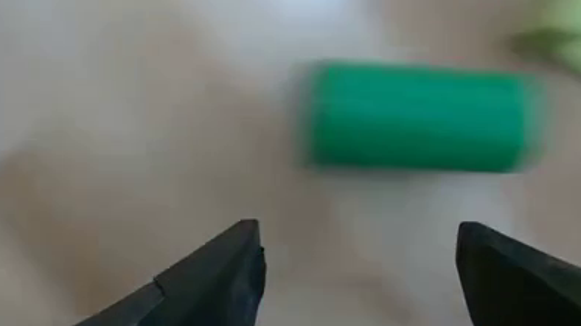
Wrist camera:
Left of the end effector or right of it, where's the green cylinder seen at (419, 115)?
right
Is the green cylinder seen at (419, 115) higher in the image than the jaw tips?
yes
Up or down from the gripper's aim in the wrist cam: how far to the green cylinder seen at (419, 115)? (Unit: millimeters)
up 23mm
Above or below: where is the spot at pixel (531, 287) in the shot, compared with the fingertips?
below
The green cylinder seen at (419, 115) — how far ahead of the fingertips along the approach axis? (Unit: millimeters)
24mm
